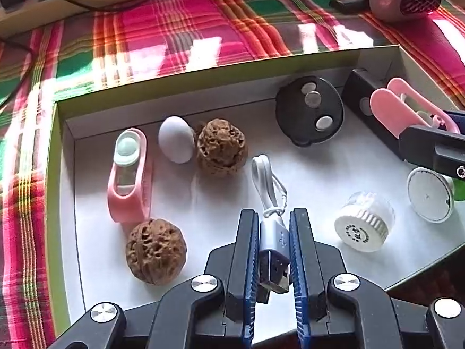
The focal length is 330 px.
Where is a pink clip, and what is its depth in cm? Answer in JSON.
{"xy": [128, 175], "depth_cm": 15.4}
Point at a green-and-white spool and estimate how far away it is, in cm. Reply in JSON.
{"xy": [431, 193], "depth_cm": 16.2}
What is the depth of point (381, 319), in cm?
6.4
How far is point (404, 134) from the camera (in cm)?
14.2
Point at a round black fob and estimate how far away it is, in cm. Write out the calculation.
Position in the image: (308, 111)
Endpoints: (279, 125), (338, 95)
Size in the image = √((338 − 279)² + (125 − 95)²) = 66 px
True size ≈ 4.1 cm
Distance from the camera = focal length × true size / size in the image = 330 × 4.1 / 66 = 20.5 cm
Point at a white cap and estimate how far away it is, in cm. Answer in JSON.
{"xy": [364, 228], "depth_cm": 14.5}
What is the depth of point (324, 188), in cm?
18.4
